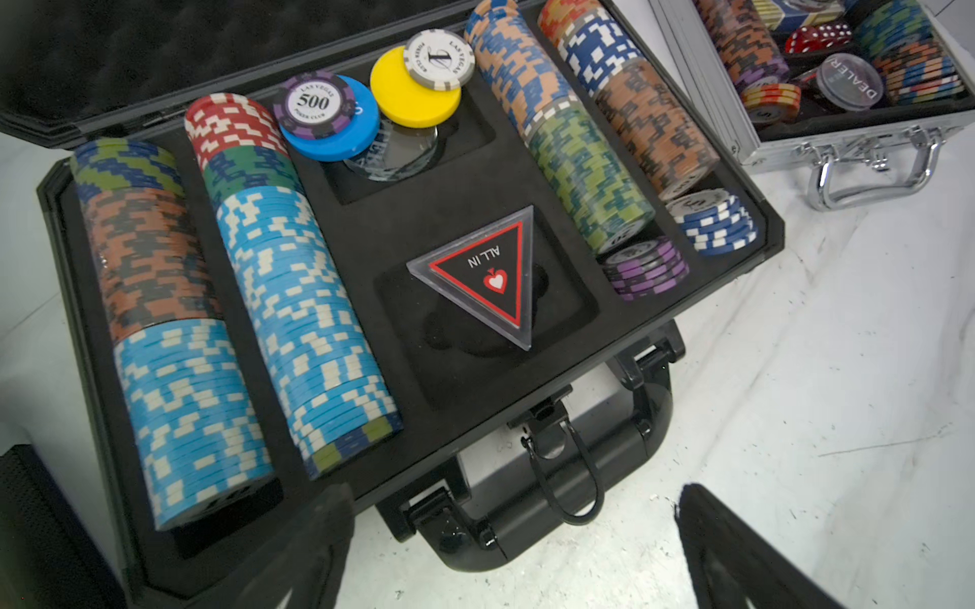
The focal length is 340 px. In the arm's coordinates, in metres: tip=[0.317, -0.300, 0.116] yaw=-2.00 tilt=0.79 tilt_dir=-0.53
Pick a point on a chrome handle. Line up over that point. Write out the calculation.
Chrome handle: at (827, 201)
Spot straight below the gripper: (482, 461)
Offset right in the image ≈ 0.247 m
Offset up in the image ≈ 0.164 m
Image right, in the arm's axes = (cos(yaw), sin(yaw)) = (cos(-2.00), sin(-2.00)) = (-0.416, -0.909)
Image up, in the arm's axes = (-sin(yaw), cos(yaw)) = (0.909, -0.416)
Move = offset right * image right + offset up * image up = 0.247 * (-0.416, -0.909) + 0.164 * (0.909, -0.416) = (0.046, -0.293) m
Goal = tip + move = (0.317, -0.300) + (0.046, -0.293) = (0.363, -0.593) m
Distance to move = sqrt(0.046^2 + (-0.293)^2) = 0.297 m
Lined up before moving (within 0.02 m)? 0.297 >= 0.02, so no
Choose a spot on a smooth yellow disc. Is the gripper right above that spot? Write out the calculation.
Smooth yellow disc: at (418, 106)
Spot straight below the gripper: (482, 461)
Offset right in the image ≈ -0.041 m
Offset up in the image ≈ 0.171 m
Image right, in the arm's axes = (cos(yaw), sin(yaw)) = (cos(-2.00), sin(-2.00)) = (-0.416, -0.909)
Image up, in the arm's axes = (-sin(yaw), cos(yaw)) = (0.909, -0.416)
Move = offset right * image right + offset up * image up = -0.041 * (-0.416, -0.909) + 0.171 * (0.909, -0.416) = (0.172, -0.034) m
Goal = tip + move = (0.317, -0.300) + (0.172, -0.034) = (0.489, -0.334) m
Distance to move = sqrt(0.172^2 + (-0.034)^2) = 0.175 m
Lined up (within 0.02 m)? 0.175 >= 0.02, so no
